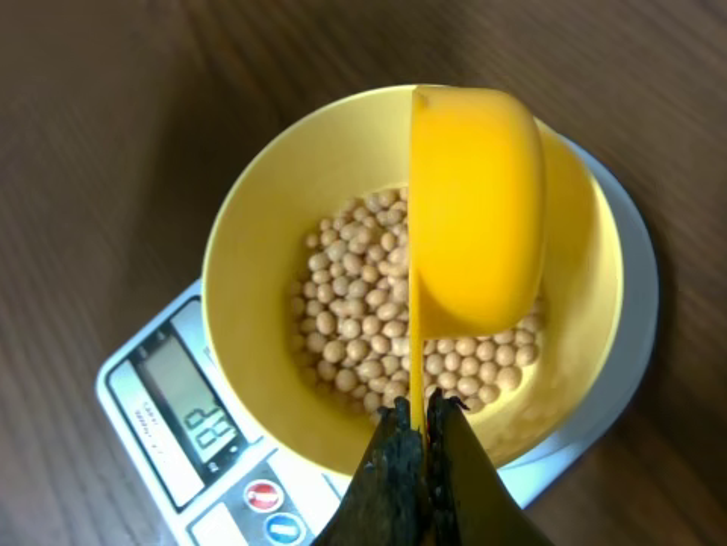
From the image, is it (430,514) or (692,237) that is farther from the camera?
(692,237)

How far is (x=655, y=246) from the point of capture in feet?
0.685

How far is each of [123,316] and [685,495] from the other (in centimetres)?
25.6

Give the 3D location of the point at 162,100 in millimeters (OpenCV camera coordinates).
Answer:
(-114, -98, 291)

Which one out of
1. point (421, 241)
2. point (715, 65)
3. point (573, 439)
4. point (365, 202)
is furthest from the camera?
point (715, 65)

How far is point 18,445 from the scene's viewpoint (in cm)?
23.5

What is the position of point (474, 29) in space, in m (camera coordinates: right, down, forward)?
(0.062, -0.136, 0.268)

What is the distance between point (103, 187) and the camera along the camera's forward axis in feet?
0.907

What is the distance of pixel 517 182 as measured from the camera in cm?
9.9

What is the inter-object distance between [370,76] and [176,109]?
11.1 centimetres

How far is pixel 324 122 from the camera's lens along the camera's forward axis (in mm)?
164

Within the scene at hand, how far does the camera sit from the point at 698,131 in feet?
0.732

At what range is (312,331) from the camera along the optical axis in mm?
171

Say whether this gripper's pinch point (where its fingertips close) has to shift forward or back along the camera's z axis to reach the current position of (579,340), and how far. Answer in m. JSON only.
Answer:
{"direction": "forward", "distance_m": 0.040}

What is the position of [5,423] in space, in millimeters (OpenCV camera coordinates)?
(-163, 69, 239)

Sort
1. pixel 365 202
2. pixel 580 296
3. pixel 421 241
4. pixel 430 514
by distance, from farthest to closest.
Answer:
pixel 365 202 → pixel 580 296 → pixel 421 241 → pixel 430 514

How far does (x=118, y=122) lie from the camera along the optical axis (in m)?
0.291

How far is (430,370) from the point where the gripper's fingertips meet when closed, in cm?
7.0

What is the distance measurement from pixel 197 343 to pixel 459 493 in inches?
6.73

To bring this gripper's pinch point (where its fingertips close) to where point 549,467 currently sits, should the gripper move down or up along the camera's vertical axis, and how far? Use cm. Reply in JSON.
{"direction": "down", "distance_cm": 3.4}

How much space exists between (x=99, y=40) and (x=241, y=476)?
0.281m

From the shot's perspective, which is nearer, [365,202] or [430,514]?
[430,514]

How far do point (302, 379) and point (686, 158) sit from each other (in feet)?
0.669

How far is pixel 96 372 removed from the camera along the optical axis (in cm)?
24.0

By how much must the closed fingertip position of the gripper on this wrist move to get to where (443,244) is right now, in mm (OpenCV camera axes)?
(8, -40, 4)

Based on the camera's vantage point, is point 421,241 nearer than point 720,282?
Yes

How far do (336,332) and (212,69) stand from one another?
0.657ft
